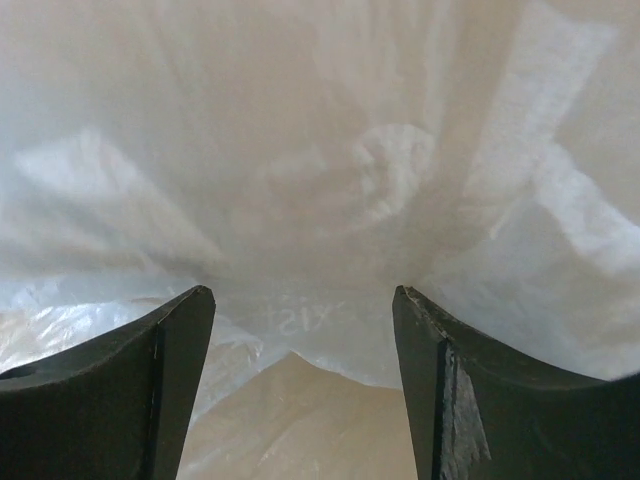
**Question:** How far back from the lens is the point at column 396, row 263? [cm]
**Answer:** It's roughly 16.6 cm from the lens.

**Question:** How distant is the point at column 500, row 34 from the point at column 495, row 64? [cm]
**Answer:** Close to 0.9 cm.

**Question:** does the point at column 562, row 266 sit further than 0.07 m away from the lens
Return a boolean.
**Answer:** true

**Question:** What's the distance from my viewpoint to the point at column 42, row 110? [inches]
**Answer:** 6.0 in.

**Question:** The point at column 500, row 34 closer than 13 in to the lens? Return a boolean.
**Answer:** true

